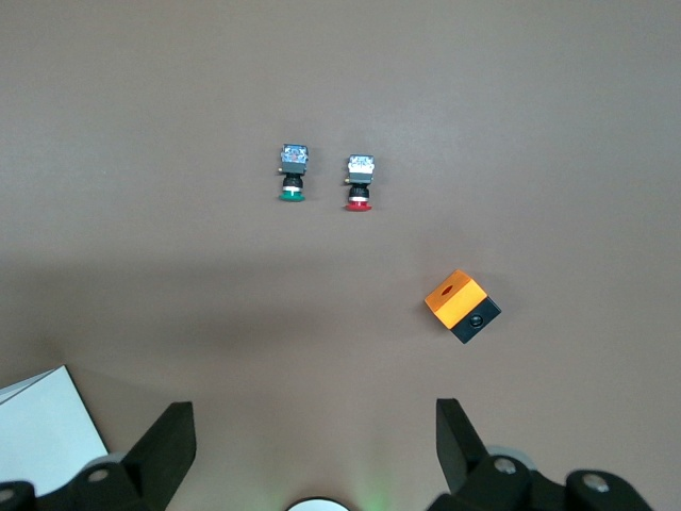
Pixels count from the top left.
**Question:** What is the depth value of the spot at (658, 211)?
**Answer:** Around 62.7 cm

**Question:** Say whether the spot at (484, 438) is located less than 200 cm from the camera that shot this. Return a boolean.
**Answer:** True

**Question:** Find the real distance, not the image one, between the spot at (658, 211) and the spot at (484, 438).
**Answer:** Around 45.4 cm

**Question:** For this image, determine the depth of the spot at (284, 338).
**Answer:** Around 66.1 cm

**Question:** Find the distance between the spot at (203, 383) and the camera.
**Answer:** Around 67.3 cm

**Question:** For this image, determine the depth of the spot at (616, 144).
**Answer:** Around 61.1 cm

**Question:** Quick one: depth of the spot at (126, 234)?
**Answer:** Around 63.3 cm

